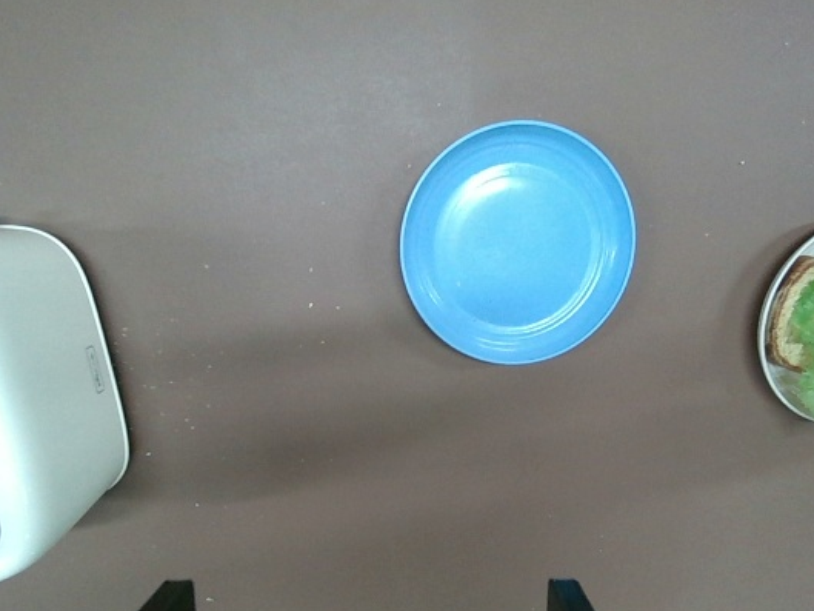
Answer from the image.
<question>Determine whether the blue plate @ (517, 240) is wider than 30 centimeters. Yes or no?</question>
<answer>No.</answer>
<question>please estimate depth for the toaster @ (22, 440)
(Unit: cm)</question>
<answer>36.5 centimeters.</answer>
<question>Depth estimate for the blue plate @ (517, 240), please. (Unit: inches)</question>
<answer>19.9 inches.</answer>
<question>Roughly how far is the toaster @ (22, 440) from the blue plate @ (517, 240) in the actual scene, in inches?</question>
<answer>15.3 inches.</answer>
